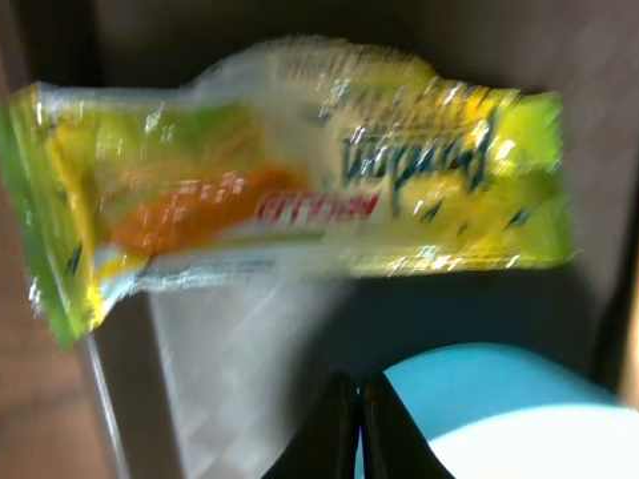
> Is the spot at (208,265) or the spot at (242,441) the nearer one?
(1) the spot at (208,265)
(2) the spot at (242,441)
(1)
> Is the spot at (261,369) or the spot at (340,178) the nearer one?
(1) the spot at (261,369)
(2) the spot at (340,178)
(2)
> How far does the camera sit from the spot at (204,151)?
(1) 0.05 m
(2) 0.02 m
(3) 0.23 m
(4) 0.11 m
(4)
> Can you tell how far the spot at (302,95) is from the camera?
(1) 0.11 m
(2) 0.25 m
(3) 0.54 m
(1)
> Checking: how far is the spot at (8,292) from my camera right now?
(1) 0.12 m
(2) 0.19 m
(1)
